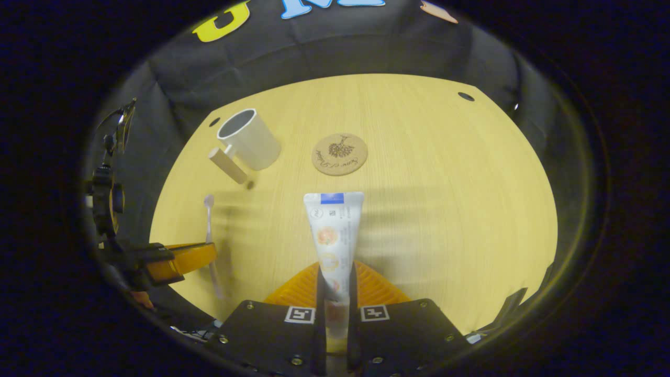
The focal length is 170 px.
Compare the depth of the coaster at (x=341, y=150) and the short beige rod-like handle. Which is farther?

The coaster.

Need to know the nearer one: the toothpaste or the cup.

The toothpaste.

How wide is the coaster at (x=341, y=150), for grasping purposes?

Around 90 mm.

